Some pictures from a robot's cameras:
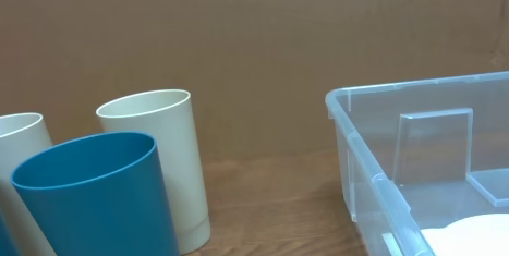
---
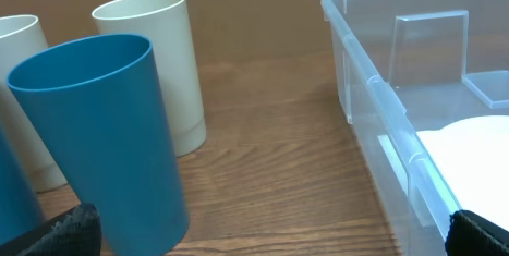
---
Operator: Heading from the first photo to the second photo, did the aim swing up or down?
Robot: down
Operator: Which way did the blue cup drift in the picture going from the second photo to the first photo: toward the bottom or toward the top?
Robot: toward the bottom
